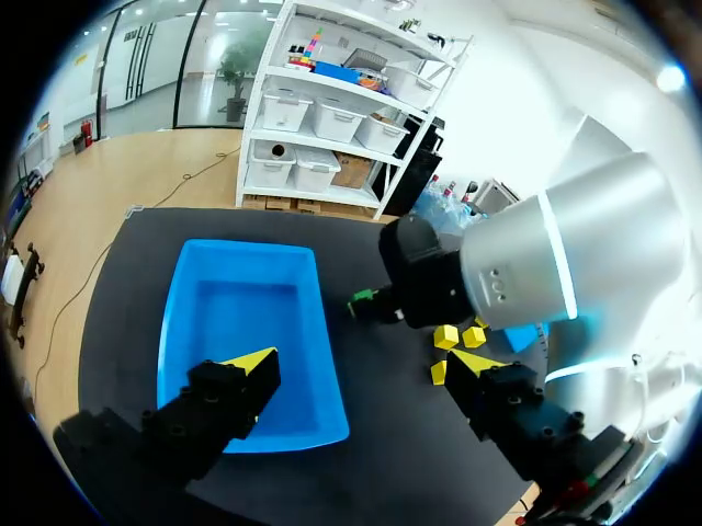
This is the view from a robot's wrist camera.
Where along the depth axis is the point at column 237, row 161, counting from the camera?
1.73 m.

Find the depth of the counter at column 373, row 439.
0.22 m.

Determine whether the point at column 170, row 326 is positioned at a distance of less than 0.3 m from the camera.
Yes.

Tell me the distance from the camera to the point at column 327, row 178.
1.52 m.

dist the point at column 450, row 162 to the counter at column 373, row 439?
2.42 m.

